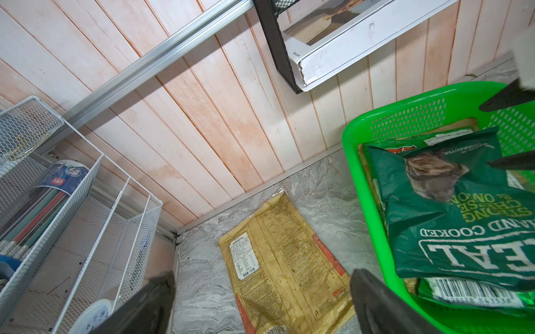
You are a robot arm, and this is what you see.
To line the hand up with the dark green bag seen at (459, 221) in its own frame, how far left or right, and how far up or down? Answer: 10.1 inches to the right and 3.1 inches down.
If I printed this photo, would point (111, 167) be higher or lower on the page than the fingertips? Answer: Higher.
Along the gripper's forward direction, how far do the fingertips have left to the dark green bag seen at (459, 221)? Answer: 5.0 inches.
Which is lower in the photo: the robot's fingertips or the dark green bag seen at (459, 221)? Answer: The robot's fingertips.
